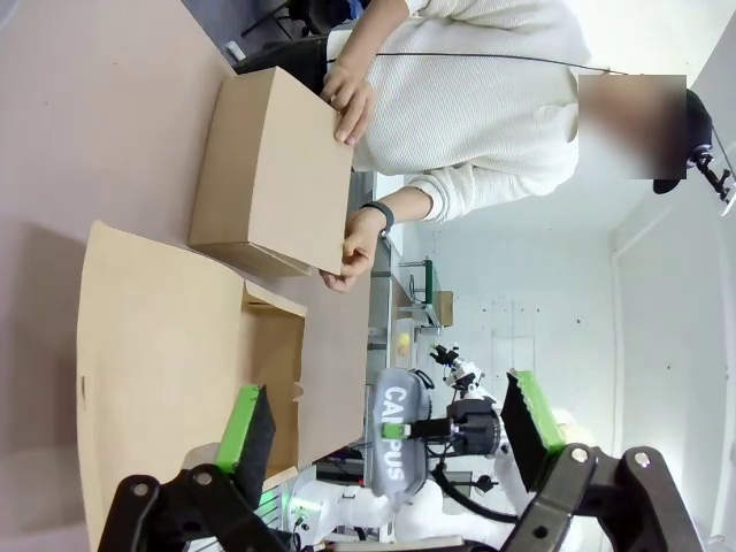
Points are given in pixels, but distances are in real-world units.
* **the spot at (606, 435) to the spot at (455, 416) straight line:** 3.03 m.
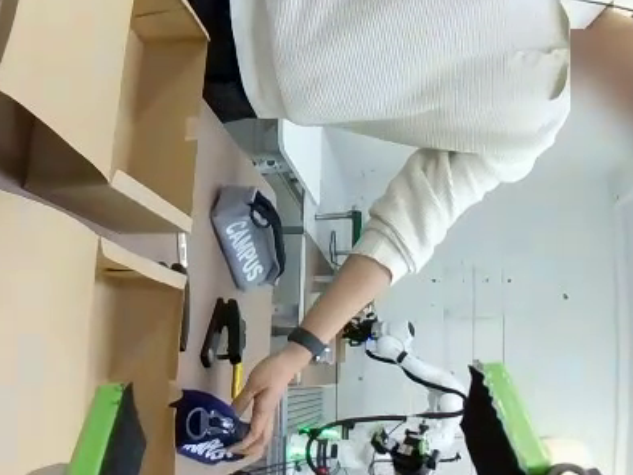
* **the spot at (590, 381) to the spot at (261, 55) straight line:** 3.08 m.
